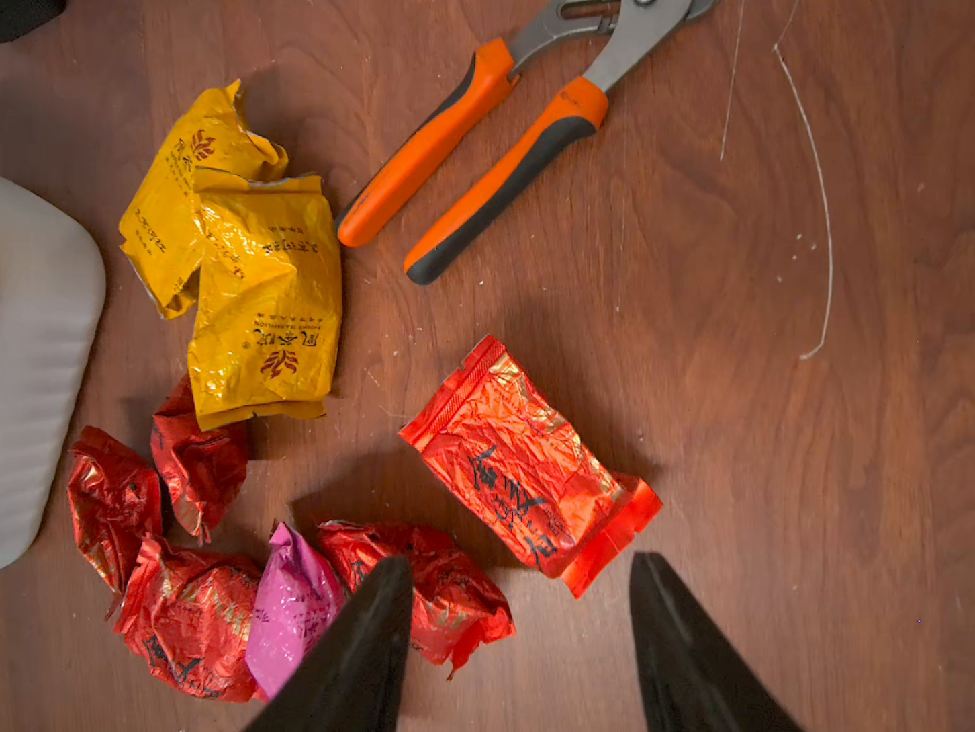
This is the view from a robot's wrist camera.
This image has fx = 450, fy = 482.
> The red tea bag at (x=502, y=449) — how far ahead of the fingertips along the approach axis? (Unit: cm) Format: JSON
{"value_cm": 7.5}
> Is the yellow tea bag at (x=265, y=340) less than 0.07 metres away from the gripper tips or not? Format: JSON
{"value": false}
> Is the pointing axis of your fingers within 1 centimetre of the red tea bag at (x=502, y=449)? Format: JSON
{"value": false}
